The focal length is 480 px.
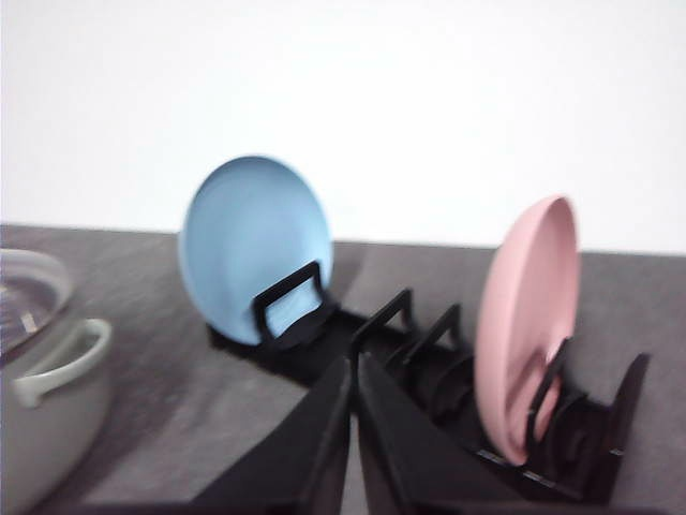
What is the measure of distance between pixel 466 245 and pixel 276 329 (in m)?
0.365

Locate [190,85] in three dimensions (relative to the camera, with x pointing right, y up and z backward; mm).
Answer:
(-242, 255, -726)

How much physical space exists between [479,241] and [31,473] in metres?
0.620

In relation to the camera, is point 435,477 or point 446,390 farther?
point 446,390

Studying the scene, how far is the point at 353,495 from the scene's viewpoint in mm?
373

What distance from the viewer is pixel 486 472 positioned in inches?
2.96

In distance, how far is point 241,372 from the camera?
19.84 inches

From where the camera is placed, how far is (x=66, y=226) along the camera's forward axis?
2.863ft

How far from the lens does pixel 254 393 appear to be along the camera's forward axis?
1.563 ft

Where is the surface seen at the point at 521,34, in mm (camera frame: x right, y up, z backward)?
(216, 282, -622)

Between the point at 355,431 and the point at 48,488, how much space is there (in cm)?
22.9

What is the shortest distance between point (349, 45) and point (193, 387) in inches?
18.93

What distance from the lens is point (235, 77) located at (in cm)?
71.0

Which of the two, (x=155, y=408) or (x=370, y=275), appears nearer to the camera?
(x=155, y=408)

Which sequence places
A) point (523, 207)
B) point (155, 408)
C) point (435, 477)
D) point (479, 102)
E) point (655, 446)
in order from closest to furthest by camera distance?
point (435, 477) < point (655, 446) < point (155, 408) < point (479, 102) < point (523, 207)

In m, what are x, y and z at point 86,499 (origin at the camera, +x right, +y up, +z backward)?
(-0.204, -0.186, -0.372)

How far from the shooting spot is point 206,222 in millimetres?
488

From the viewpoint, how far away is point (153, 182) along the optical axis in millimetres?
810

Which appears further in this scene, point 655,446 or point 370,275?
point 370,275

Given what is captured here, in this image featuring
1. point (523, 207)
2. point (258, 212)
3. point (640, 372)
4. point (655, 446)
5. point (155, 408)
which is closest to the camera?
point (640, 372)

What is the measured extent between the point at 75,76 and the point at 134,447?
0.602 metres

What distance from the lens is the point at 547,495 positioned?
35.2 centimetres

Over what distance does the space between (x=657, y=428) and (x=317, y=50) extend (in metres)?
0.591
